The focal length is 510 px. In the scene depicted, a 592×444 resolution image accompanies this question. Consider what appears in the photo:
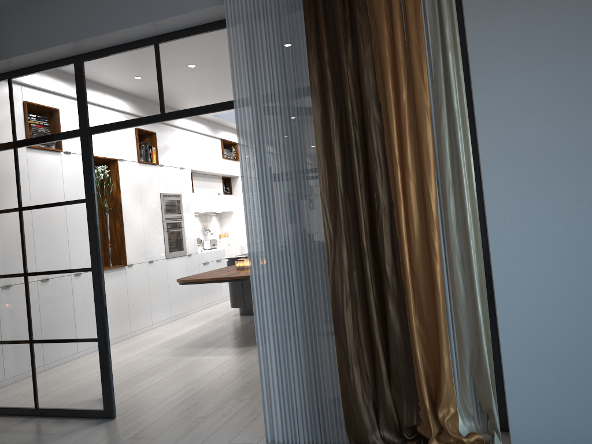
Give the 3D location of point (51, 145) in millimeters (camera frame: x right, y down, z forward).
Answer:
(-1874, -484, 3923)

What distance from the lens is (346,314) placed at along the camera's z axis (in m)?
2.75

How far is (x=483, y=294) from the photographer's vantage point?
2667 millimetres

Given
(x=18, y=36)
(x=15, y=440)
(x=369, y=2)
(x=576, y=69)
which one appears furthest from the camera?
(x=18, y=36)

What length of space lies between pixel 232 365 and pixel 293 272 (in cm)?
229

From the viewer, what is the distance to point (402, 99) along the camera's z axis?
2769 mm

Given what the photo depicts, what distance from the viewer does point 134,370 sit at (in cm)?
505

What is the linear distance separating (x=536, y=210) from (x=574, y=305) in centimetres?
51

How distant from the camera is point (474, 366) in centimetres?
268

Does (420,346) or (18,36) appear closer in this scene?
(420,346)

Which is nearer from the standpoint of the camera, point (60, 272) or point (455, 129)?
point (455, 129)

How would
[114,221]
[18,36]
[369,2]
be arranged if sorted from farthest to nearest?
1. [114,221]
2. [18,36]
3. [369,2]

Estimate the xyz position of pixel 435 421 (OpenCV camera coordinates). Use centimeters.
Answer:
(72, 110, 264)

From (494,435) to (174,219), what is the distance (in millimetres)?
6330

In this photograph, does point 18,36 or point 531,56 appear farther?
point 18,36

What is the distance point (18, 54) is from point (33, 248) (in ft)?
4.78

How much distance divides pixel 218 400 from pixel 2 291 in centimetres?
193

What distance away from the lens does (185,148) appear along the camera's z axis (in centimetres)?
867

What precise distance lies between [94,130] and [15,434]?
2235 millimetres

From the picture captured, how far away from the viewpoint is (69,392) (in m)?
3.88

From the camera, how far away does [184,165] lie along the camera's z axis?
858cm

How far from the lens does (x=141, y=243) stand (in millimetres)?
7232

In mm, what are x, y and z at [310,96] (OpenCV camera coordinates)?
(83, -659, 3006)
